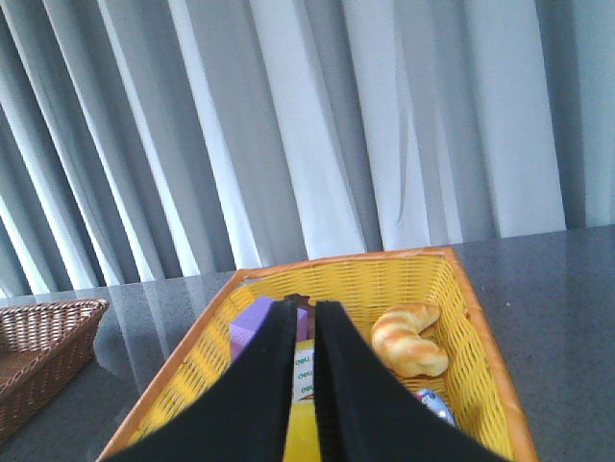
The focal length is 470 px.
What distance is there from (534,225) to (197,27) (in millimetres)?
597

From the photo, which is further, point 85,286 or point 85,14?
point 85,286

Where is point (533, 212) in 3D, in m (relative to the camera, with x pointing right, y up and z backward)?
(0.351, 0.011, -0.729)

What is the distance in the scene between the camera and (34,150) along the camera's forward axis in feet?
2.72

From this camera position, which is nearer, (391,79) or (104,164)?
(391,79)

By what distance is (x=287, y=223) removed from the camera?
32.14 inches

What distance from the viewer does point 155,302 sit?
0.77 metres

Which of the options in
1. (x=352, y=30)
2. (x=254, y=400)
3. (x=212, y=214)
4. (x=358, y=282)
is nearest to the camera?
(x=254, y=400)

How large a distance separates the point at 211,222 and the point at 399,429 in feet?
2.65

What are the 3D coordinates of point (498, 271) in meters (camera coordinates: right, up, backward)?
(0.260, -0.070, -0.638)

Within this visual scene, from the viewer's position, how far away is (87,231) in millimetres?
868

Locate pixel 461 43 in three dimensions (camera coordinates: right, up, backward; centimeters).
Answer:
(22.8, 25.4, -69.0)

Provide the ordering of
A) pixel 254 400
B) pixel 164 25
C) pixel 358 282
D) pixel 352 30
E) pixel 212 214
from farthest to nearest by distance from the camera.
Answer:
pixel 212 214
pixel 164 25
pixel 352 30
pixel 358 282
pixel 254 400

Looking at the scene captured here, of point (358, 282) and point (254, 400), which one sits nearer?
point (254, 400)

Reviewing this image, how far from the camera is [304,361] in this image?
1.465ft

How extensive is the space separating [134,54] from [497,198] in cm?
61.2

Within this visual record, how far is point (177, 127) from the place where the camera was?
807 mm

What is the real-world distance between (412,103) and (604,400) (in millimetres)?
445

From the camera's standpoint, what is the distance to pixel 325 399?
0.09 meters

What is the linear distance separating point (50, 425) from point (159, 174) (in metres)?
0.42

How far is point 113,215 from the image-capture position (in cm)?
85.8

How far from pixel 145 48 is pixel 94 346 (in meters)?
0.46

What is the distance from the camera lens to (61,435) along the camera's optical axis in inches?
19.11
